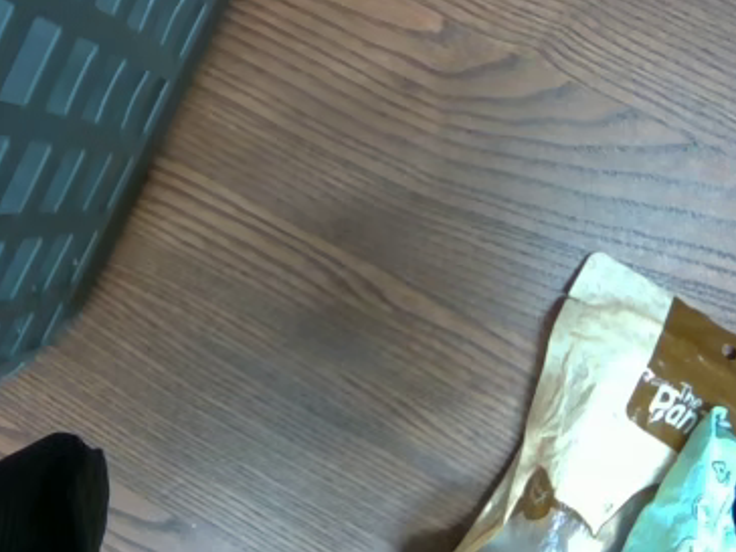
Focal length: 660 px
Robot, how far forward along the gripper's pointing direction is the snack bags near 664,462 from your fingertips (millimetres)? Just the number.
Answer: 144
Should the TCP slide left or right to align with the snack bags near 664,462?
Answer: right
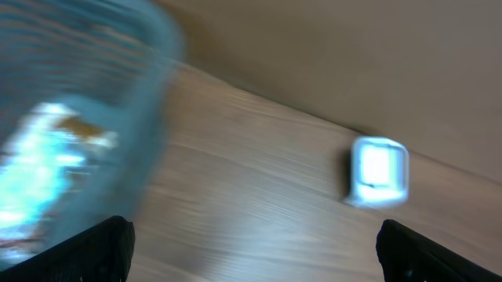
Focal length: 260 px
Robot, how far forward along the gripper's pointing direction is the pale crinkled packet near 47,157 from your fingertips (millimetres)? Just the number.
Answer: 275
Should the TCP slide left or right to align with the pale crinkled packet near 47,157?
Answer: left
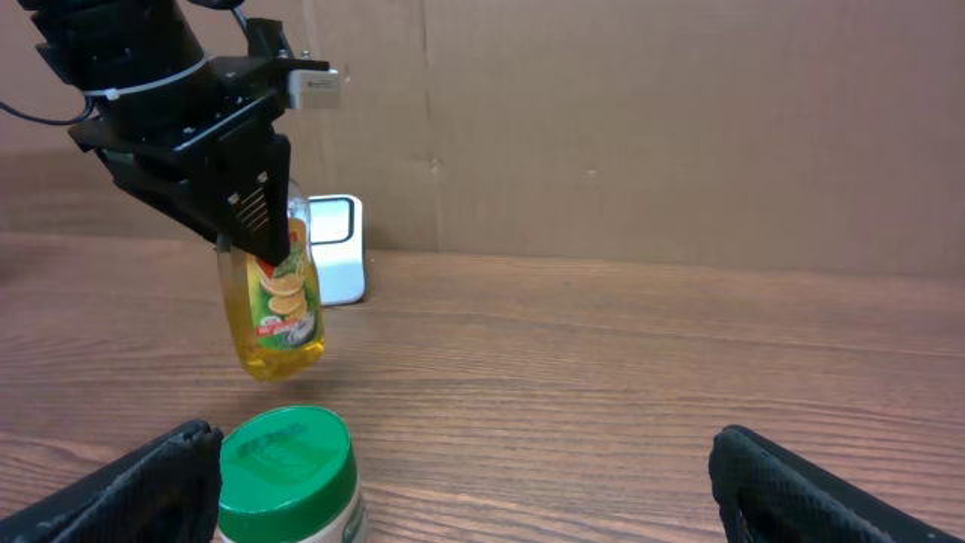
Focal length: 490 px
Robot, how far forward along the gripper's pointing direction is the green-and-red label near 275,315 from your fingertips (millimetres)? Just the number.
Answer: 209
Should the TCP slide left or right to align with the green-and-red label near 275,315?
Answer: left
